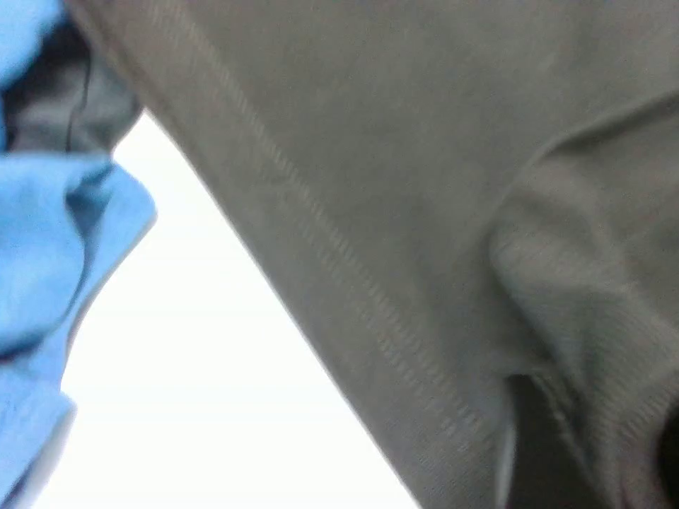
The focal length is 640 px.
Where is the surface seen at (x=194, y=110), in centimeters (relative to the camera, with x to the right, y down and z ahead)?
(-4.5, -4.5, 20.1)

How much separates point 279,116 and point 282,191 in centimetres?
2.2

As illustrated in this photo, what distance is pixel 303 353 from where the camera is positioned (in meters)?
0.190

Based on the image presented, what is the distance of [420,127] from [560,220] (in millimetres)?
47

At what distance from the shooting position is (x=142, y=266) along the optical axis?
0.707 feet

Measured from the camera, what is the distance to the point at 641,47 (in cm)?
15.0

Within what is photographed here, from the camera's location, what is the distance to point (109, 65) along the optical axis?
0.686ft

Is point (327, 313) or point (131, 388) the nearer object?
point (327, 313)

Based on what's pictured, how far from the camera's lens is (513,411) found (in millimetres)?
100

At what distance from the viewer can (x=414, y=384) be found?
0.559ft

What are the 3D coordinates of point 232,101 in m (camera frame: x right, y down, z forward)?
(-0.032, -0.047, 0.197)

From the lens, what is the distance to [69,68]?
207 mm

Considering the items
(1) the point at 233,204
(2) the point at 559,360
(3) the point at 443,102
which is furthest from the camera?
(1) the point at 233,204

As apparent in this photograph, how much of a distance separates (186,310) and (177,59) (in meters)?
0.079

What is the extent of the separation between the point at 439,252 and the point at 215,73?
0.090m

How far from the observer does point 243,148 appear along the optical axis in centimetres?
19.5

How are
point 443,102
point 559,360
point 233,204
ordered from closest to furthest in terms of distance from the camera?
point 559,360
point 443,102
point 233,204

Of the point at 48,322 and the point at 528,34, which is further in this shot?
the point at 48,322

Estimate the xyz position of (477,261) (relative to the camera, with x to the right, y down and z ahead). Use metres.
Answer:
(0.035, 0.002, 0.162)

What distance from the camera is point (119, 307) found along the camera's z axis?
219mm

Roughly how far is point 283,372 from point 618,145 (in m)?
0.112

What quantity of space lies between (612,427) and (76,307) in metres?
0.173

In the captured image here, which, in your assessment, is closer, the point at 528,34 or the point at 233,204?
the point at 528,34
